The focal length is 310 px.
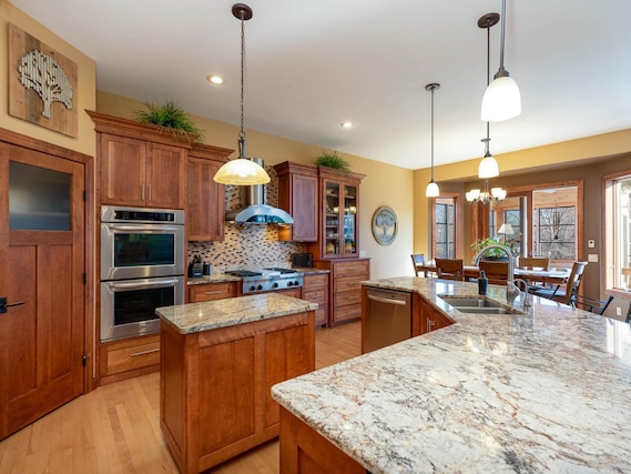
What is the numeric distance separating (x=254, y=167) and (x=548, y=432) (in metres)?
1.98

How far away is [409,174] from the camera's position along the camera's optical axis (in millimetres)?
6880

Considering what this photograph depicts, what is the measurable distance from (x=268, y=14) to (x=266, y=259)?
3058 millimetres

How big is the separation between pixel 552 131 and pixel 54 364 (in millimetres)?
6219

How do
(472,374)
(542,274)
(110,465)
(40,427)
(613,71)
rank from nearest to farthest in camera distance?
(472,374) < (110,465) < (40,427) < (613,71) < (542,274)

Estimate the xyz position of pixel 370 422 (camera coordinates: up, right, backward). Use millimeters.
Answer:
(-462, 139, -784)

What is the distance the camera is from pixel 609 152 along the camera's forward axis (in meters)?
4.40

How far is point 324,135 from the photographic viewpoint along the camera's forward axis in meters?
4.72

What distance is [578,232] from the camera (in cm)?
523

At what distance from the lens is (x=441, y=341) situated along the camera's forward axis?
139 cm

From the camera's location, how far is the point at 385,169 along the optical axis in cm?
633

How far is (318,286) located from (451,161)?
3805 millimetres

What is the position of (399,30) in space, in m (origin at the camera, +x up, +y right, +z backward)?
(1.52, 0.62, -2.31)

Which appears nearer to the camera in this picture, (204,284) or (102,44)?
(102,44)

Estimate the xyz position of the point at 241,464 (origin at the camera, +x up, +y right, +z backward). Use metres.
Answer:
(-1.36, -0.44, -1.88)

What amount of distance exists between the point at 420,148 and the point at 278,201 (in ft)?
8.51

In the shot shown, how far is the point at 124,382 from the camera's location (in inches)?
115

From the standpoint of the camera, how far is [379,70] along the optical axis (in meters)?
2.87

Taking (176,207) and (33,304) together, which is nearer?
(33,304)

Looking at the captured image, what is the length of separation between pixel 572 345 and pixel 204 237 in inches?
133

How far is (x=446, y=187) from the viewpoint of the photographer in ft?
22.3

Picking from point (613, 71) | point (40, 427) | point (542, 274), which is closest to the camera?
point (40, 427)

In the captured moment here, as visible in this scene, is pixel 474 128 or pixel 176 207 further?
pixel 474 128
